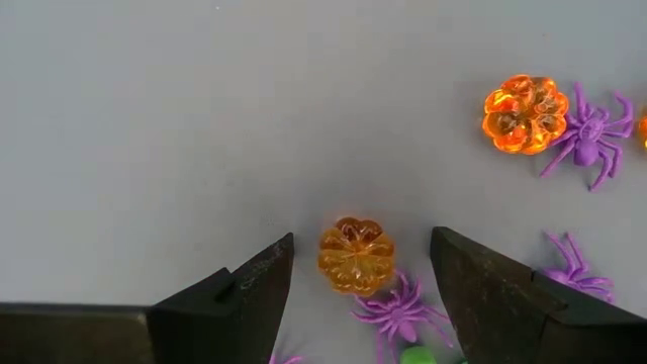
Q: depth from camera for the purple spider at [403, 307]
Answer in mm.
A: 106
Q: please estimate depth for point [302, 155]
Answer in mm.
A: 104
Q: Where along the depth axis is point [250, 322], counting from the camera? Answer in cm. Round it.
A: 6
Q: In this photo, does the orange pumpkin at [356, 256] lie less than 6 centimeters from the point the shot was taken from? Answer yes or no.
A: no
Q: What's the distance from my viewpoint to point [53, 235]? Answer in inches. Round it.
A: 4
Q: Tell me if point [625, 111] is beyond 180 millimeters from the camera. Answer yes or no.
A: no
